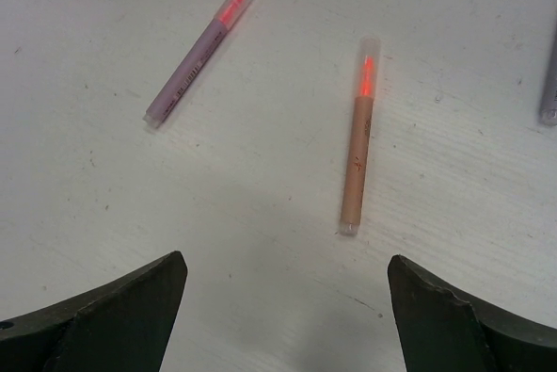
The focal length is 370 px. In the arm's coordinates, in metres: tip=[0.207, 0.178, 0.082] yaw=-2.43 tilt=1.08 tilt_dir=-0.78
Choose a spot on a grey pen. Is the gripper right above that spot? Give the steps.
Grey pen: pixel (555, 102)
Going straight down, the gripper lands at: (308, 273)
Gap right in the picture: about 0.139 m
Gap up in the picture: about 0.092 m
Picture right, in the arm's axes = (cos(yaw), sin(yaw)) = (cos(-2.43), sin(-2.43)) = (-0.757, -0.653)
Picture up, in the arm's axes = (-sin(yaw), cos(yaw)) = (0.653, -0.757)
Move = gap right * picture right + gap up * picture up = 0.139 * (-0.757, -0.653) + 0.092 * (0.653, -0.757) = (-0.045, -0.160) m
Goal = tip + move = (0.207, 0.178) + (-0.045, -0.160) = (0.162, 0.018) m
Length of the move = sqrt((-0.045)^2 + (-0.160)^2) = 0.166 m
Lined up (within 0.02 m)? 0.166 >= 0.02, so no
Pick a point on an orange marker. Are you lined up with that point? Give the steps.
Orange marker: pixel (371, 45)
Going straight down, the gripper lands at: (308, 273)
Gap right in the picture: about 0.040 m
Gap up in the picture: about 0.140 m
Picture right, in the arm's axes = (cos(yaw), sin(yaw)) = (cos(-2.43), sin(-2.43)) = (-0.757, -0.653)
Picture up, in the arm's axes = (-sin(yaw), cos(yaw)) = (0.653, -0.757)
Move = gap right * picture right + gap up * picture up = 0.040 * (-0.757, -0.653) + 0.140 * (0.653, -0.757) = (0.061, -0.132) m
Goal = tip + move = (0.207, 0.178) + (0.061, -0.132) = (0.268, 0.046) m
Length of the move = sqrt(0.061^2 + (-0.132)^2) = 0.145 m
Lined up (within 0.02 m)? 0.145 >= 0.02, so no
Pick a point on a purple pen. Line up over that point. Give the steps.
Purple pen: pixel (218, 28)
Going straight down, the gripper lands at: (308, 273)
Gap right in the picture: about -0.058 m
Gap up in the picture: about 0.157 m
Picture right, in the arm's axes = (cos(yaw), sin(yaw)) = (cos(-2.43), sin(-2.43)) = (-0.757, -0.653)
Picture up, in the arm's axes = (-sin(yaw), cos(yaw)) = (0.653, -0.757)
Move = gap right * picture right + gap up * picture up = -0.058 * (-0.757, -0.653) + 0.157 * (0.653, -0.757) = (0.146, -0.081) m
Goal = tip + move = (0.207, 0.178) + (0.146, -0.081) = (0.353, 0.097) m
Length of the move = sqrt(0.146^2 + (-0.081)^2) = 0.167 m
Lined up before the move (within 0.02 m)? 0.167 >= 0.02, so no
